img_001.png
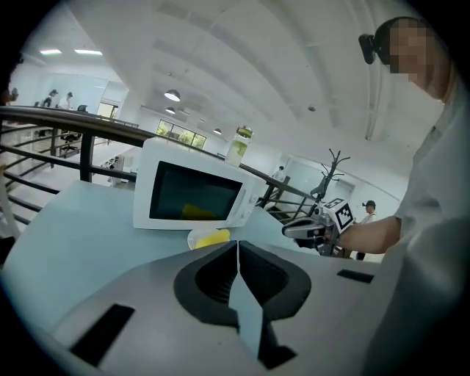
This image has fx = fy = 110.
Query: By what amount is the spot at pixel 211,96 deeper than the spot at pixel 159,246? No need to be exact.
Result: approx. 3.7 m
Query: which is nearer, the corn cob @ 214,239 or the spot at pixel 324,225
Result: the spot at pixel 324,225
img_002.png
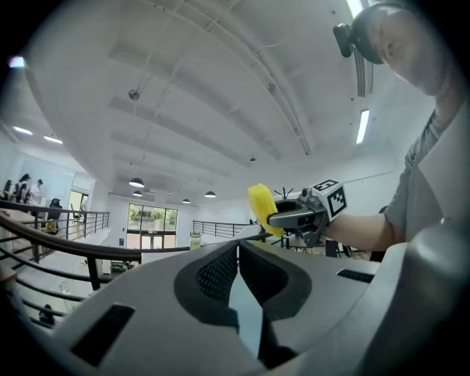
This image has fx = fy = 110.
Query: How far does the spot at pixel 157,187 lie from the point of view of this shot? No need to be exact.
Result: approx. 5.5 m
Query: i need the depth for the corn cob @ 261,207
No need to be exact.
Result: approx. 0.2 m
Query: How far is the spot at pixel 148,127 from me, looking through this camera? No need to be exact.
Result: approx. 2.6 m
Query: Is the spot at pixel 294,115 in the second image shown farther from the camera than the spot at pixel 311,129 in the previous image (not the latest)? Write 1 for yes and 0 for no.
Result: 0
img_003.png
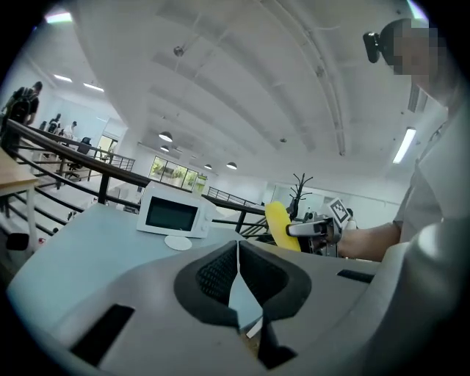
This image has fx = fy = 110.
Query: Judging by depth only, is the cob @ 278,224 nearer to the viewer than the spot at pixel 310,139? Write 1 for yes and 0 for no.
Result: 1
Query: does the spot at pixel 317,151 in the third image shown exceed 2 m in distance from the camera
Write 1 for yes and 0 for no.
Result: 1
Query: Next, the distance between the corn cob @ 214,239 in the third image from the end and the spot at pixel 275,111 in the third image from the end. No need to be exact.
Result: approx. 5.0 m
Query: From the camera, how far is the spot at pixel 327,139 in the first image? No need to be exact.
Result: approx. 3.2 m
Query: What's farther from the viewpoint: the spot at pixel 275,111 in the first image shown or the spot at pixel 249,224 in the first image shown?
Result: the spot at pixel 275,111 in the first image shown
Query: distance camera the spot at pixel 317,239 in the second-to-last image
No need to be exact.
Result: approx. 0.2 m
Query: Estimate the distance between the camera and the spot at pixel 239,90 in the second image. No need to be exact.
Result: approx. 1.9 m
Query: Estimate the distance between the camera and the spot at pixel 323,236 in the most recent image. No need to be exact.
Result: approx. 0.2 m
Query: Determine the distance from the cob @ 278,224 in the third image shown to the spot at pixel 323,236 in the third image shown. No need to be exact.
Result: approx. 0.1 m
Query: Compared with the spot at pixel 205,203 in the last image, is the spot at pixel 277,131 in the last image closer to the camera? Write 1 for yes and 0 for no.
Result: 0
